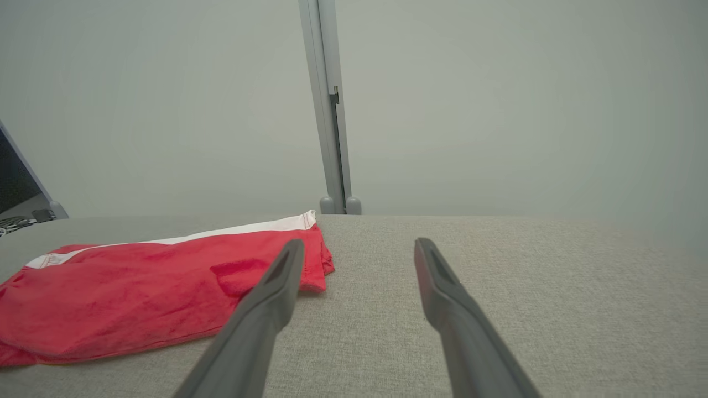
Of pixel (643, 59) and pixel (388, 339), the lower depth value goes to pixel (388, 339).
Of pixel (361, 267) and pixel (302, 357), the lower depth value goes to pixel (302, 357).
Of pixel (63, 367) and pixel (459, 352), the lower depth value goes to pixel (459, 352).
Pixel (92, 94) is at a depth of sixty-seven centimetres.
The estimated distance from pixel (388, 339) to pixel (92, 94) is ninety-three centimetres.
